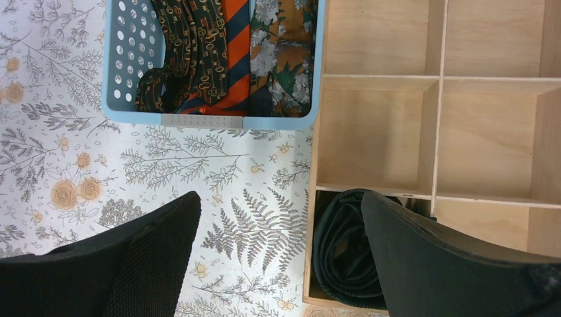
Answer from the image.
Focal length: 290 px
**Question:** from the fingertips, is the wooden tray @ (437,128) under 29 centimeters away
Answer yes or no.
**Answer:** yes

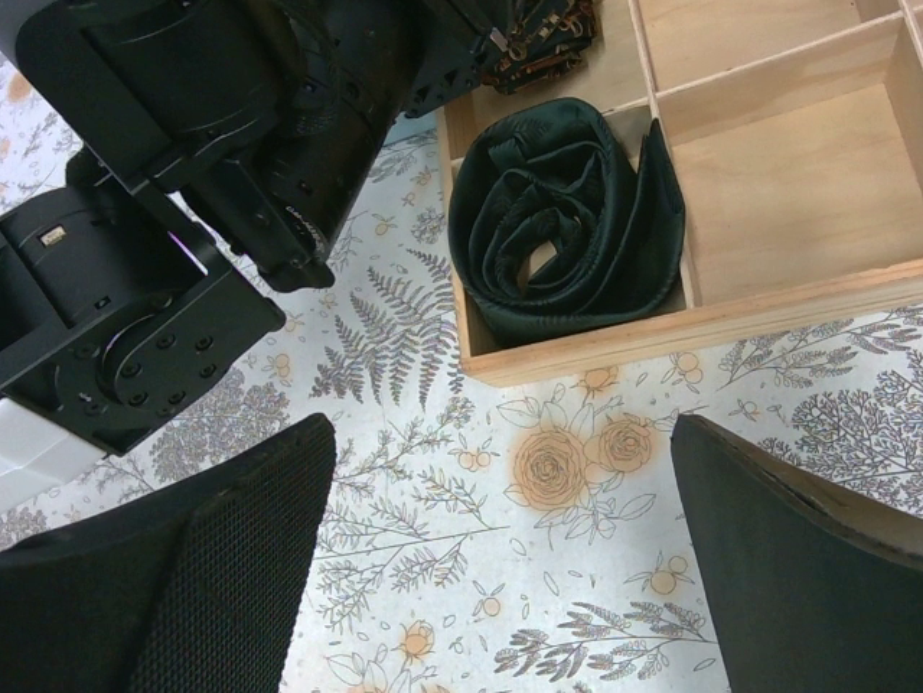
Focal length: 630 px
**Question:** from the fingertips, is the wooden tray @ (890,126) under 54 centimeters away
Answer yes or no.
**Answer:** yes

